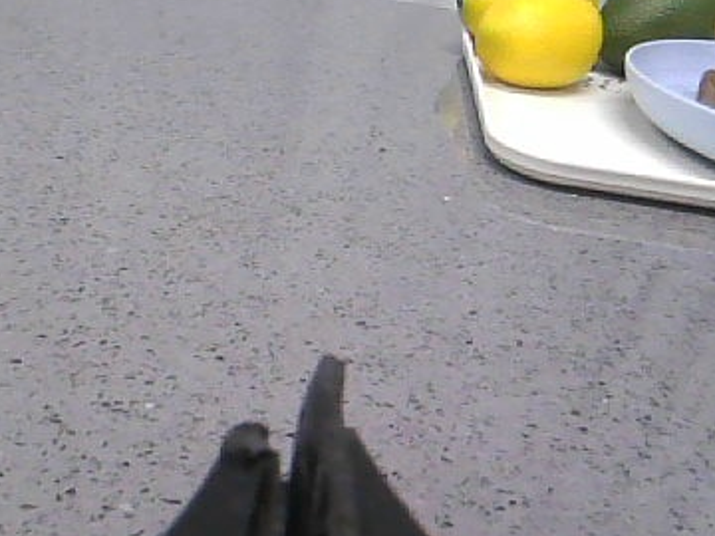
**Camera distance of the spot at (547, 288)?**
Approx. 347 mm.

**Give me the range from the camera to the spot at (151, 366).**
Approx. 262 mm.

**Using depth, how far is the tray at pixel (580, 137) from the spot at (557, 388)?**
Approx. 250 mm.

